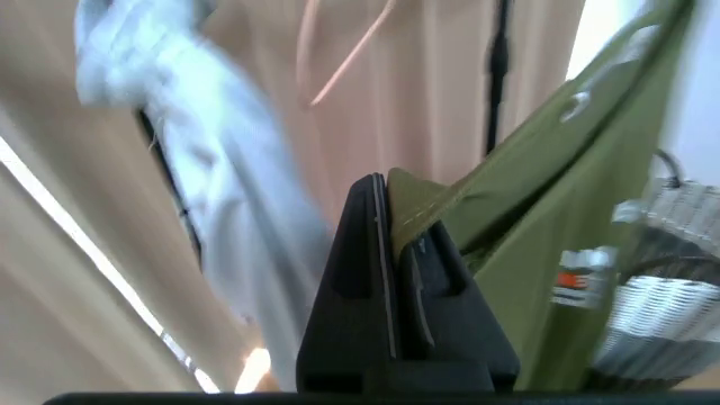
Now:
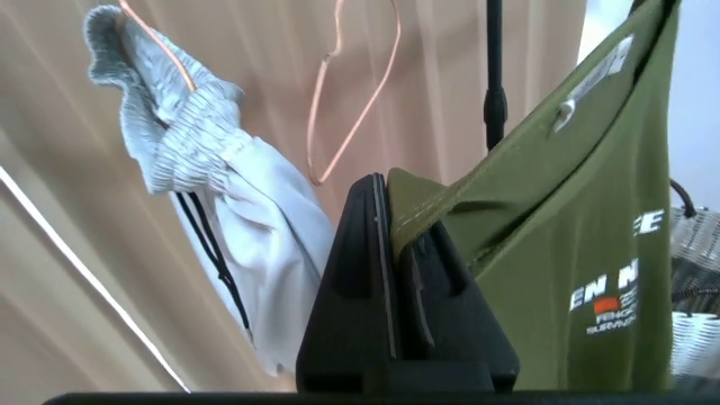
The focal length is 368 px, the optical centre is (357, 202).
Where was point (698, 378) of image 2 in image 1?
[665, 341]
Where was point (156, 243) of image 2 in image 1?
[133, 187]
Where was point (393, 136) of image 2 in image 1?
[386, 90]
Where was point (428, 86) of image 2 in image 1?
[426, 37]
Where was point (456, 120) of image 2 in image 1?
[452, 78]
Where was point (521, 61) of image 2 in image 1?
[524, 19]
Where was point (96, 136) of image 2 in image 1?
[63, 64]
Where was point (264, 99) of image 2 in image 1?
[252, 37]
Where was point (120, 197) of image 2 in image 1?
[93, 135]
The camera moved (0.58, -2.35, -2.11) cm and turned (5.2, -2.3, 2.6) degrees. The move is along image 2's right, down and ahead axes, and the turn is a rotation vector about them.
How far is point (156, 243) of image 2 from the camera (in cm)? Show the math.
In image 1: (133, 187)
Lens distortion: small
Without the rotation = (133, 187) rotated by (-5.2, 2.3, -2.6) degrees = (153, 230)
Parallax in y = 230 − 243 = -13 px
Pixels from centre = 230 − 202 = 28 px
Depth = (focal length × move down − pixels from centre × move ahead) ÷ parallax = (368 × (-2.35) − 28 × (-2.11)) ÷ (-13) = (-864.8 − (-59.08)) ÷ (-13) = -805.72 ÷ (-13) = 62.0 cm
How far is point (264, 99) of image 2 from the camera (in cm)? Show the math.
In image 1: (252, 37)
Lens distortion: small
Without the rotation = (252, 37) rotated by (-5.2, 2.3, -2.6) degrees = (265, 81)
Parallax in y = 81 − 99 = -18 px
Pixels from centre = 81 − 202 = -121 px
Depth = (focal length × move down − pixels from centre × move ahead) ÷ parallax = (368 × (-2.35) − (-121) × (-2.11)) ÷ (-18) = (-864.8 − 255.31) ÷ (-18) = -1120.11 ÷ (-18) = 62.2 cm
